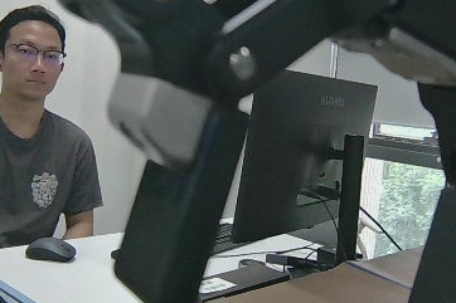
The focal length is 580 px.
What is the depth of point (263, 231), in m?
1.078
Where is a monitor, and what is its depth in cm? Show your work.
Position in the image: (306, 116)
Edges: (293, 230), (316, 75)
Apparent span = √((316 - 293)² + (230 - 75)²) = 157 px
True span ≈ 30.8 cm
Distance = focal length · true span / apparent span = 580 · 30.8 / 157 = 113.8 cm
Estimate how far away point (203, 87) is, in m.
0.102
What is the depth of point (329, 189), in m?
1.254
